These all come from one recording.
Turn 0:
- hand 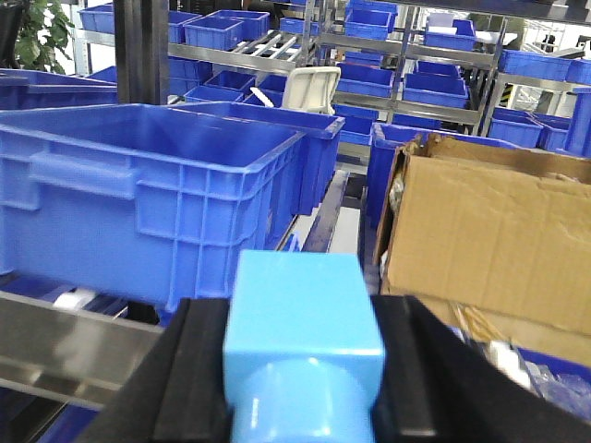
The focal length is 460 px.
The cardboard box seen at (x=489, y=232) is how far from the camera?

48.6cm

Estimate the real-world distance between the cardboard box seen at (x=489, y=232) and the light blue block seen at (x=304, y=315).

44.7cm

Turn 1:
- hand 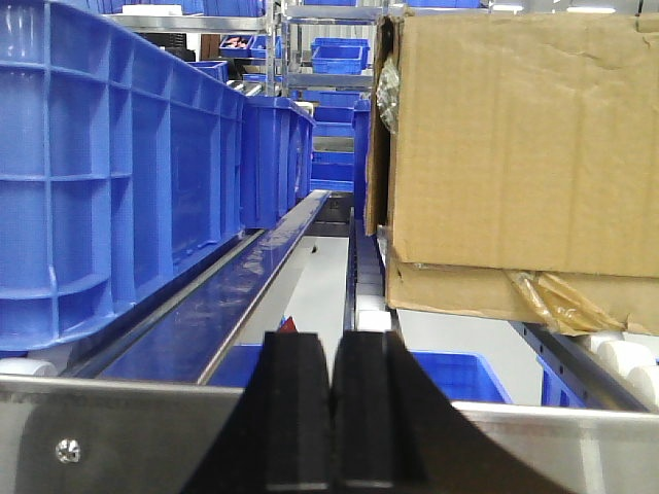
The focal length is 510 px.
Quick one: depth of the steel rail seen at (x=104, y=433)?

19.3cm

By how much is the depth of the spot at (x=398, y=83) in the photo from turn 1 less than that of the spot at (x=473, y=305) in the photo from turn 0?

18.0cm

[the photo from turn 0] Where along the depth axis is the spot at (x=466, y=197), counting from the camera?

48.4cm

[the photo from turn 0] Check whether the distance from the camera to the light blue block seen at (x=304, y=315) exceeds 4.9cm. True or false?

True

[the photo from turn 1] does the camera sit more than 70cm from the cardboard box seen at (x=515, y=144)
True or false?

False

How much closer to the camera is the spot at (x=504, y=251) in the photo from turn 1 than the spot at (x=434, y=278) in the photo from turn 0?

18.6cm

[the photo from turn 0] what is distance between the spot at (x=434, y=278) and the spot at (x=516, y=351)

12.0cm

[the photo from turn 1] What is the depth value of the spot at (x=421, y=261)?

33.8cm

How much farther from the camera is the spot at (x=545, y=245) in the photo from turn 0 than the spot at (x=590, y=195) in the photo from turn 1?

16.0cm

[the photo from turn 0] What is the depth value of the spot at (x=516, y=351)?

50.6cm

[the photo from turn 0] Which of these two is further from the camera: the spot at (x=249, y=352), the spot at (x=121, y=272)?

The spot at (x=121, y=272)

